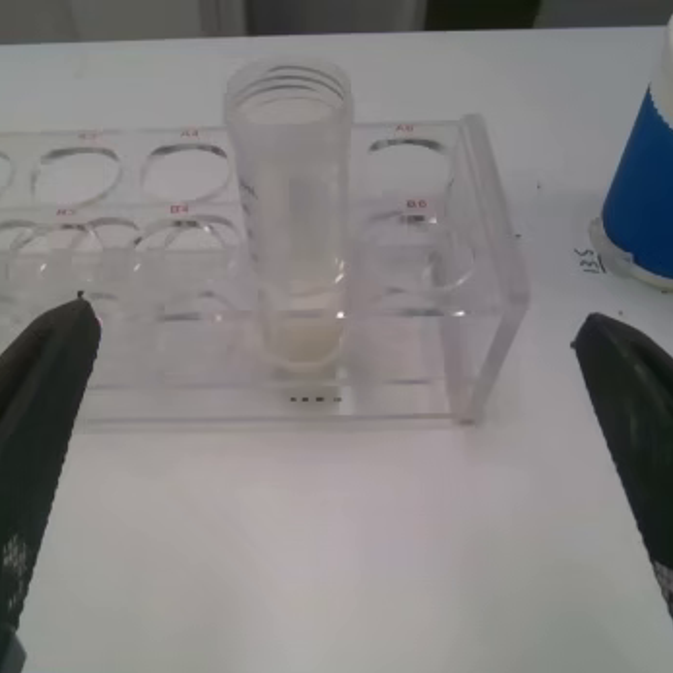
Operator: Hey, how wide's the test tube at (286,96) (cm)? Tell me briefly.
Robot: A grasp on the test tube at (286,96) requires a jaw opening of about 2.7 centimetres.
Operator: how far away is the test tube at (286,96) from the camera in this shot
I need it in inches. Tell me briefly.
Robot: The test tube at (286,96) is at a depth of 5.8 inches.
